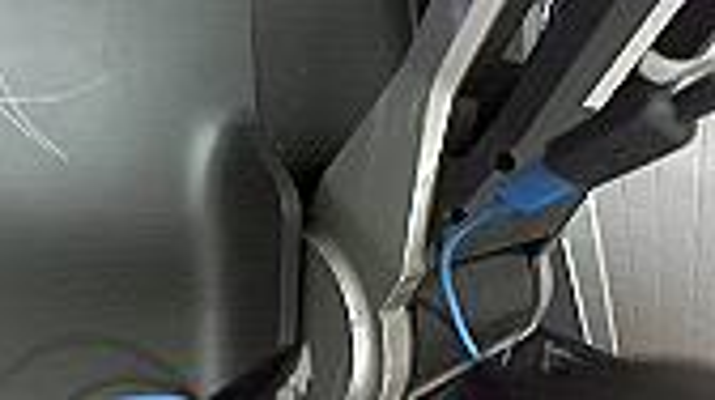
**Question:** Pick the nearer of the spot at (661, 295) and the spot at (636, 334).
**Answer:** The spot at (661, 295)

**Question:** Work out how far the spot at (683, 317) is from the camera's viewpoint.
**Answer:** About 129.2 centimeters

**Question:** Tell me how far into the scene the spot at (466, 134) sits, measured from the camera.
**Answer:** About 17.4 centimeters

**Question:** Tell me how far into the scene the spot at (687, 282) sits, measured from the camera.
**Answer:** About 119.3 centimeters

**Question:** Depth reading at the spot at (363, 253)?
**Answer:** About 18.3 centimeters

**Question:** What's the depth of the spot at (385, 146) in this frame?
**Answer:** About 17.5 centimeters

